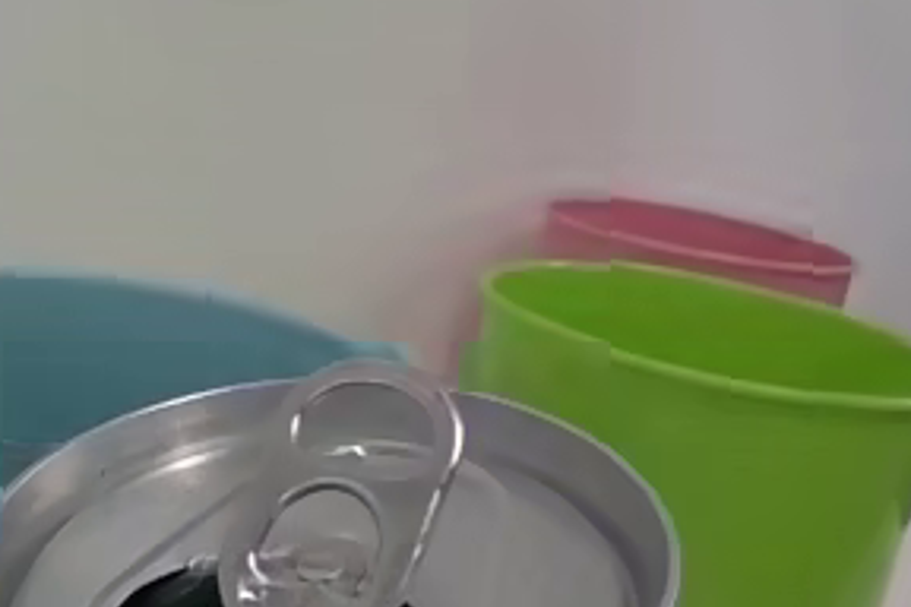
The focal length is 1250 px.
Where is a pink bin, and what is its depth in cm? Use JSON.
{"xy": [586, 232], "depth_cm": 61.5}
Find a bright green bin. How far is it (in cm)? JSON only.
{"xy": [792, 472], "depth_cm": 37.4}
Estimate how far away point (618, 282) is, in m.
0.51
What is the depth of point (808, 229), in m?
0.90
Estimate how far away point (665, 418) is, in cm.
37.6
